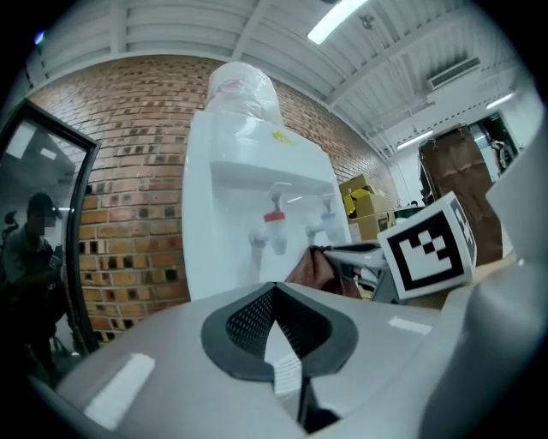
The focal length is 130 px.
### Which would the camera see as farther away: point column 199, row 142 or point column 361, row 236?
point column 361, row 236

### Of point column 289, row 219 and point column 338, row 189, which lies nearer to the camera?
point column 289, row 219

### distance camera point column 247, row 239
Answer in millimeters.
167

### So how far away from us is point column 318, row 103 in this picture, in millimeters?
1533

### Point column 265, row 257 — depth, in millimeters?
175

